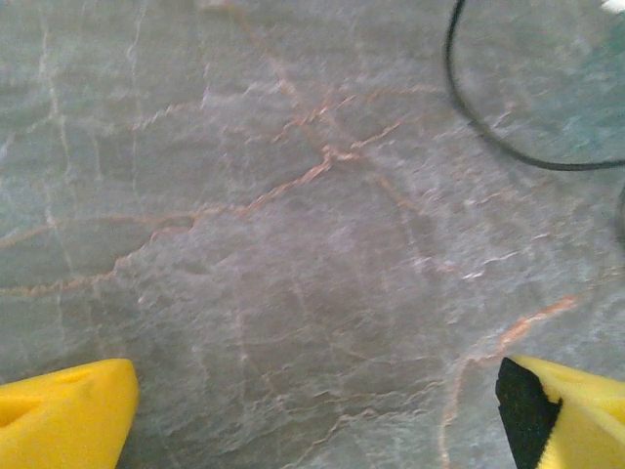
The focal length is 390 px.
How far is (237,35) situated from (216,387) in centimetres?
11.6

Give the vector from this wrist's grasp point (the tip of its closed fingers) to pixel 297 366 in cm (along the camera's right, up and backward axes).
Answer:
(-0.4, -0.7, -2.7)

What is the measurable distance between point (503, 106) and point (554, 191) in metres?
0.048

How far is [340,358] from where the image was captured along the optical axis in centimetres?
12.7

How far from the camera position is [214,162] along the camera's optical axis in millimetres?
122

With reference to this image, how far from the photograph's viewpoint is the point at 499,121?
0.179 m

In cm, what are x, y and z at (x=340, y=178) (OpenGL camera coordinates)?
(1.2, 2.1, -13.9)

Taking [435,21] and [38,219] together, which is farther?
[435,21]

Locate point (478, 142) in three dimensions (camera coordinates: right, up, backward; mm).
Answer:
(76, 42, -171)

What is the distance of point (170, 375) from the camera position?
106 mm

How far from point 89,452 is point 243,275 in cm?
5.8

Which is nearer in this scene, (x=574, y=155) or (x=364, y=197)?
(x=364, y=197)

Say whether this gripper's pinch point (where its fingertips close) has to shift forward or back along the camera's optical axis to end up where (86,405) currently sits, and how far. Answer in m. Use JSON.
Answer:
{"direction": "back", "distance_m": 0.017}

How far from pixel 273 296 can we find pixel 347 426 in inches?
1.90

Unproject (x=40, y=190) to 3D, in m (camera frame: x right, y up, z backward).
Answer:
(-0.072, 0.012, -0.102)

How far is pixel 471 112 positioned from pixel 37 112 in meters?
0.165

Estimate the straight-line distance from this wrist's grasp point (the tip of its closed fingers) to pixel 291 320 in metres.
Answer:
0.031

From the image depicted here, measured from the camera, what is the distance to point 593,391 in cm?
7.1

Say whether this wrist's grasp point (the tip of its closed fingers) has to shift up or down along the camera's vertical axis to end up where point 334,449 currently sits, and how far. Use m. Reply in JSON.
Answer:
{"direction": "down", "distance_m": 0.033}

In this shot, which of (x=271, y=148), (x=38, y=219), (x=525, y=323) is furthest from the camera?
(x=525, y=323)

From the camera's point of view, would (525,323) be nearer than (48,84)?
No

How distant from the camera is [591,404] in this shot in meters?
0.067

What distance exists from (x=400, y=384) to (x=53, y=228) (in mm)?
118

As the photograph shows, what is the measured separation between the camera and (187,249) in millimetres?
114

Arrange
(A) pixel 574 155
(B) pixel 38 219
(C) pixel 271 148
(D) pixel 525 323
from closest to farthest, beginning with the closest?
(B) pixel 38 219 < (C) pixel 271 148 < (D) pixel 525 323 < (A) pixel 574 155

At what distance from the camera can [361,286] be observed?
0.135 metres

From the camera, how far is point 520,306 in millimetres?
163
